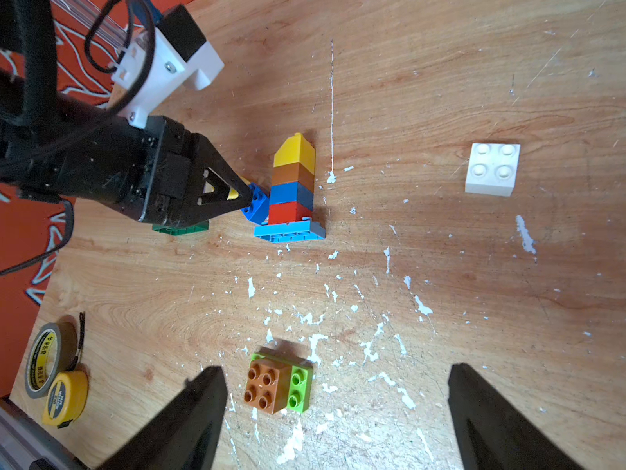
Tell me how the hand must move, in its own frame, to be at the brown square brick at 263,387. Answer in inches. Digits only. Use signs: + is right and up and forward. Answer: -2.5, -4.8, 3.1
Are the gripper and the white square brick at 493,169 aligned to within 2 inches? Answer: No.
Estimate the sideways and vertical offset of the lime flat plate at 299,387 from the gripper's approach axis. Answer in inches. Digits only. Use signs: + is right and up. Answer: -1.3, -5.0
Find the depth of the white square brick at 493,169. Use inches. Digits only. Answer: 7.8
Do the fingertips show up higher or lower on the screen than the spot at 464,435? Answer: Higher.
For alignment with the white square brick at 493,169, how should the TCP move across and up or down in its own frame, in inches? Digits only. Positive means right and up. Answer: 4.6, 1.5
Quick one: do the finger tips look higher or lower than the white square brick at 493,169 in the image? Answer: Lower.
